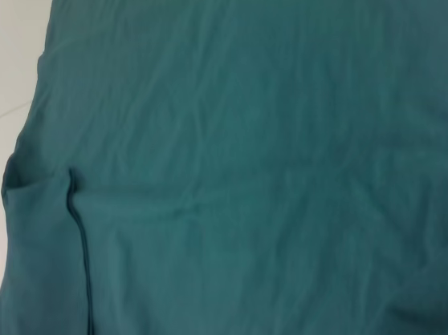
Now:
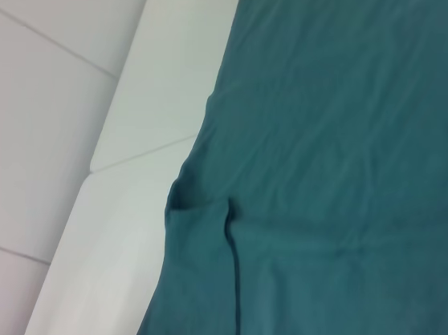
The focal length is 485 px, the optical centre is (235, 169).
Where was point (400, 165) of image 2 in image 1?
[226, 119]
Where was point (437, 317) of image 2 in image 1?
[264, 264]
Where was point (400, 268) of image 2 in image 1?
[231, 221]
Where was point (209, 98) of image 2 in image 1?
[39, 58]
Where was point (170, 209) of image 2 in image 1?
[7, 189]
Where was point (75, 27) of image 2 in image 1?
out of view
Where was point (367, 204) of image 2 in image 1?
[200, 161]
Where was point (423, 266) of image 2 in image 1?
[250, 216]
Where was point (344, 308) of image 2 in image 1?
[185, 268]
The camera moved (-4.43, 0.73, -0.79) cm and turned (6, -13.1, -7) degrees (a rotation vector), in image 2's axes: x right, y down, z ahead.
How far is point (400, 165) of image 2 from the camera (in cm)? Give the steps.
Match in image 1: (226, 119)
Lens distortion: small
Without the rotation = (226, 119) rotated by (-6, 13.1, 7) degrees = (341, 176)
Parallax in x = 341 - 400 = -59 px
Pixels from centre = 341 - 235 = 106 px
Depth = (focal length * move right - pixels from centre * move ahead) / parallax = (485 * (-4.43) - 106 * (-0.79)) / (-59) = (-2148.55 - (-83.74)) / (-59) = -2064.81 / (-59) = 35.0 cm
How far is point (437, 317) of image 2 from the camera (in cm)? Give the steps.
Match in image 1: (264, 264)
Lens distortion: small
Without the rotation = (264, 264) rotated by (-6, 13.1, 7) degrees = (365, 333)
Parallax in x = 365 - 437 = -72 px
Pixels from centre = 365 - 235 = 130 px
Depth = (focal length * move right - pixels from centre * move ahead) / parallax = (485 * (-4.43) - 130 * (-0.79)) / (-72) = (-2148.55 - (-102.7)) / (-72) = -2045.85 / (-72) = 28.4 cm
